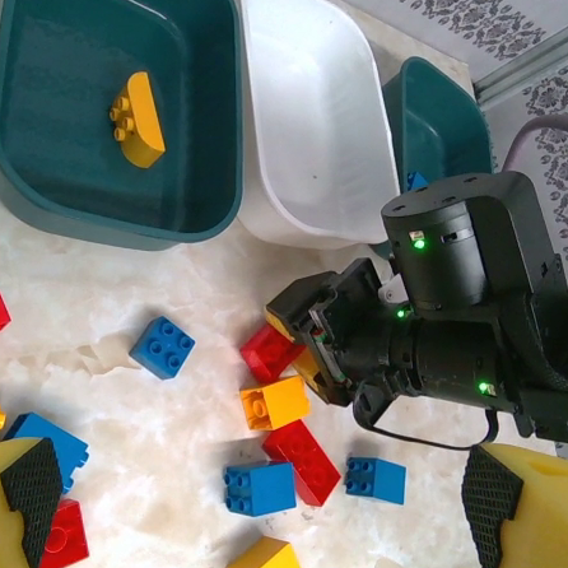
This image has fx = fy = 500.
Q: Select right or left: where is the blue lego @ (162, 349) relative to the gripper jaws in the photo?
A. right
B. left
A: B
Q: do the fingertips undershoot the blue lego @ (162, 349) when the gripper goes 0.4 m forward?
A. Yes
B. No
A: B
